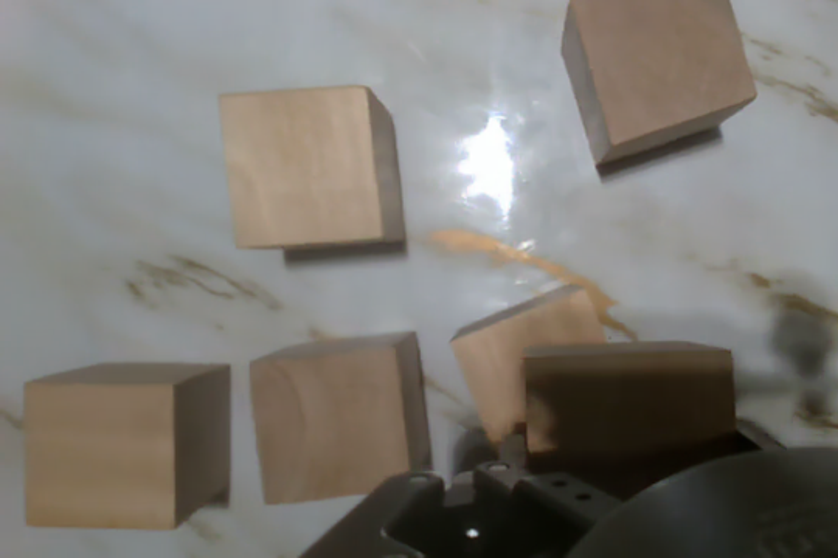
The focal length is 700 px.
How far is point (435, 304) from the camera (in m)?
0.335
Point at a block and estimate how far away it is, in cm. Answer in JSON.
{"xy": [128, 420], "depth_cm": 27.9}
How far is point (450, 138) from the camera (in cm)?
33.2
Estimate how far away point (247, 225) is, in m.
0.275
